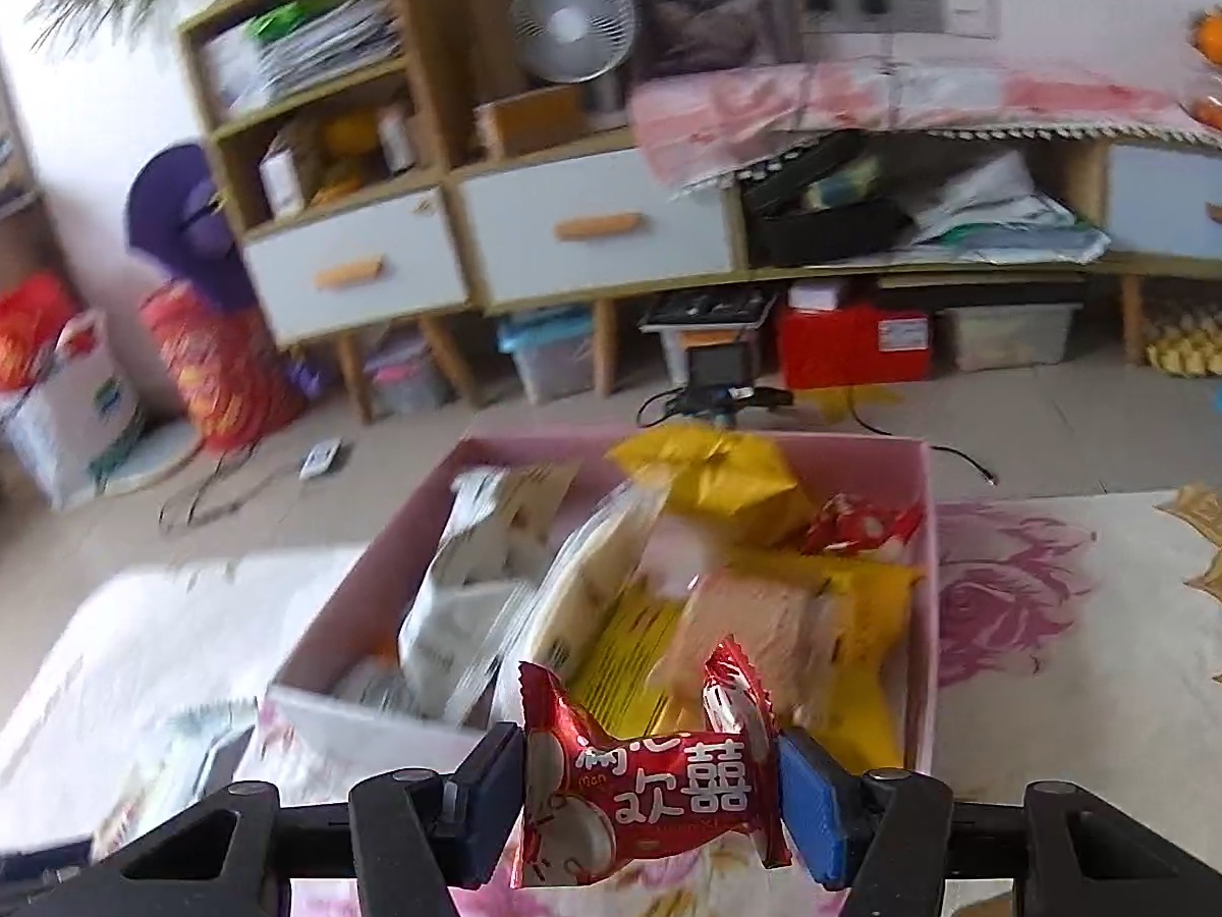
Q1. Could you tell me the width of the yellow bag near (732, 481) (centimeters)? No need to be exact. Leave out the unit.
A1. 4

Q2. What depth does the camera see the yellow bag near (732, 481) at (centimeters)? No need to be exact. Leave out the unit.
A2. 28

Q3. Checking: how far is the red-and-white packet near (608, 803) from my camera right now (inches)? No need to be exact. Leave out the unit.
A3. 5

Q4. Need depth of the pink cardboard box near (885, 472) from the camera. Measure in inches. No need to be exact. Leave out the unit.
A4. 14

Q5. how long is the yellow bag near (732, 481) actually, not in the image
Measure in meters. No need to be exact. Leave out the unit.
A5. 0.08

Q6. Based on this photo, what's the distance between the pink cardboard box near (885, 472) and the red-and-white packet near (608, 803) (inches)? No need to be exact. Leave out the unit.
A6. 11

